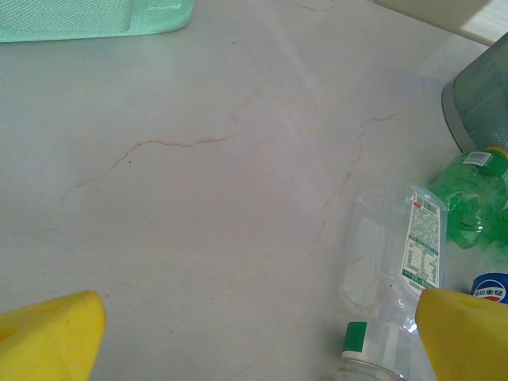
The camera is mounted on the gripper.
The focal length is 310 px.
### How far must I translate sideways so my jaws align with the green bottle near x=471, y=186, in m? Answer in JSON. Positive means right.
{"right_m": 0.189}

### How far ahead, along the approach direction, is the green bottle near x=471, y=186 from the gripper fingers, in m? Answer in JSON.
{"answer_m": 0.180}

